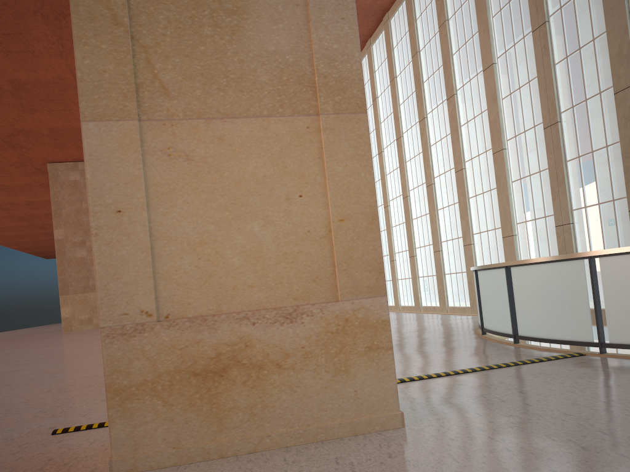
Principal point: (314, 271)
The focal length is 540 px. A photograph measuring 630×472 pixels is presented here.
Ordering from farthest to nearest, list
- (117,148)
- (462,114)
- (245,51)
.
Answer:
(462,114) > (245,51) > (117,148)

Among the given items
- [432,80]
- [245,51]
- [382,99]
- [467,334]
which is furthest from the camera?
[382,99]

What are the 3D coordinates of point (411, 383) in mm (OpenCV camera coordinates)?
(1511, 1741, 8490)

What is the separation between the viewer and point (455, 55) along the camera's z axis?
25054mm

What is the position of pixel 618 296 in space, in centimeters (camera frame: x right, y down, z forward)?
(493, 41, 886)

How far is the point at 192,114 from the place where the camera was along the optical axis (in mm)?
5720

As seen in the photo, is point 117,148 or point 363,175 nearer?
point 117,148

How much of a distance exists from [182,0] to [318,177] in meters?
2.34

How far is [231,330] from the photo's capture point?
5.65 metres

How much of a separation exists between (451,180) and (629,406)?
853 inches

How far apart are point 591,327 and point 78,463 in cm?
818

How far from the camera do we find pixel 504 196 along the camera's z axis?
2205 cm

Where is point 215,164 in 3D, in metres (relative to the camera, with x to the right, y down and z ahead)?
(-1.05, -1.13, 5.74)

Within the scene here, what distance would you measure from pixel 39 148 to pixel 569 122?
155ft

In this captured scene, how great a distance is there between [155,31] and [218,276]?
2650 millimetres

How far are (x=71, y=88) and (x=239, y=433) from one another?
39.0 meters

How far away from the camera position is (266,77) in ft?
19.4

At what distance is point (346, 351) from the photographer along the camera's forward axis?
5.91m

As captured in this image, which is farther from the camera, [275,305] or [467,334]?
[467,334]

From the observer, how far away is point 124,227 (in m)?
5.47

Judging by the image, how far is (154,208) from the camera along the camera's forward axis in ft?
18.3

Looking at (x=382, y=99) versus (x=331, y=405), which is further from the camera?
(x=382, y=99)

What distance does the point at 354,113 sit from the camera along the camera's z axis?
6.08 metres
